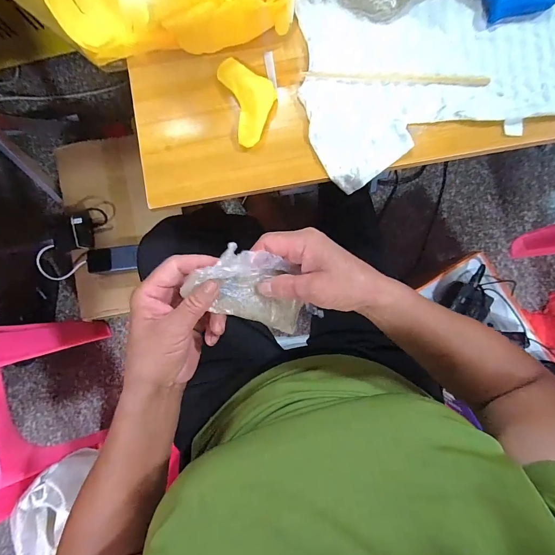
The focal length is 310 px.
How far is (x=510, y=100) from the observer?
371mm

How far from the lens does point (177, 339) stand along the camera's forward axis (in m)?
0.245

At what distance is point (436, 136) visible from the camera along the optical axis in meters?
0.375

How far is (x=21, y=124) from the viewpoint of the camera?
0.962 meters

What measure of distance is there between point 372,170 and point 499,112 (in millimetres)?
163

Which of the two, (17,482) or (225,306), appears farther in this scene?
(17,482)

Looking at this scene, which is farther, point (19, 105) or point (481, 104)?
point (19, 105)

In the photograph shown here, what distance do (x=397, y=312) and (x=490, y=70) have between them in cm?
33.4

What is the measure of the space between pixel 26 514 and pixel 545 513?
81.6 centimetres

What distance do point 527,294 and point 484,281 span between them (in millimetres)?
295

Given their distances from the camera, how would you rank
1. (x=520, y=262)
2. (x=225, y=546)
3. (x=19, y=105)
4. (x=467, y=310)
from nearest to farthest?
(x=225, y=546)
(x=467, y=310)
(x=520, y=262)
(x=19, y=105)

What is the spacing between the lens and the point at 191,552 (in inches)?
7.25

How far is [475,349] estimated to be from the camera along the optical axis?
28.7 centimetres

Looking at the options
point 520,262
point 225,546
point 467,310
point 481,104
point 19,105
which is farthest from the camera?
point 19,105

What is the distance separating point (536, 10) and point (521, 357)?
1.338 ft

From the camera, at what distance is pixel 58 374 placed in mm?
947

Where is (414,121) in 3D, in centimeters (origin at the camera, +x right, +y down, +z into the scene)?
(16.5, -18.7, 37.5)

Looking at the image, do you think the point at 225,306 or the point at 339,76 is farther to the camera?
the point at 339,76

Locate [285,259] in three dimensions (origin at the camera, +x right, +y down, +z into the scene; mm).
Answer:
(7, -16, 277)

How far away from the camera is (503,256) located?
829 mm

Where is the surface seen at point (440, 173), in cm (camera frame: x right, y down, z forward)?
(44.4, -28.2, 84.1)

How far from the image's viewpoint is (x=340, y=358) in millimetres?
393

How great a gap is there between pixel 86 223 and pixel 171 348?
0.632m
